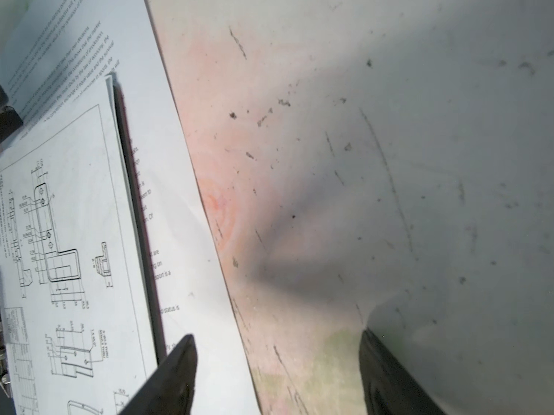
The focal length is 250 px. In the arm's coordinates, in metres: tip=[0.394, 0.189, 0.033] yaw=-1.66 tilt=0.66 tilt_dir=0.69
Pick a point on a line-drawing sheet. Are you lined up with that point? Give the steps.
Line-drawing sheet: pixel (64, 239)
Where the gripper would land if lowered vertically: (289, 324)
Error right in the picture ≈ -0.182 m
Error up in the picture ≈ 0.023 m
Picture right, in the arm's axes = (cos(yaw), sin(yaw)) = (cos(-1.66), sin(-1.66)) = (-0.089, -0.996)
Picture up, in the arm's axes = (-sin(yaw), cos(yaw)) = (0.996, -0.089)
Move = error right · picture right + error up · picture up = -0.182 · (-0.089, -0.996) + 0.023 · (0.996, -0.089) = (0.039, 0.179) m
Goal = tip + move = (0.394, 0.189) + (0.039, 0.179) = (0.433, 0.368) m
Distance to move = √(0.039² + 0.179²) = 0.183 m
Lined up (within 0.02 m)? 0.183 ≥ 0.02, so no
